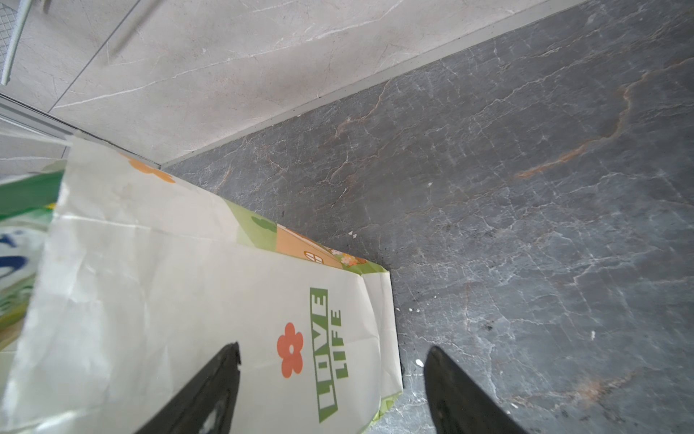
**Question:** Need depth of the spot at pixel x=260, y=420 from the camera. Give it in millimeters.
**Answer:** ~110 mm

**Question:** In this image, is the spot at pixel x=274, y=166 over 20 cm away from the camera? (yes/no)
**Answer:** Yes

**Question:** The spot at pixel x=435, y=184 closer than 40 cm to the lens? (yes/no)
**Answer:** Yes

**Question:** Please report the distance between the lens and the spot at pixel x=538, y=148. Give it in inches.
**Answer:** ~9.2 in

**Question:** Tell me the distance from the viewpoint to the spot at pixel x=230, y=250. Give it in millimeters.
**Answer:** ~123 mm

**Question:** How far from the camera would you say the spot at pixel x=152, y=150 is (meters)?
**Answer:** ~0.667 m

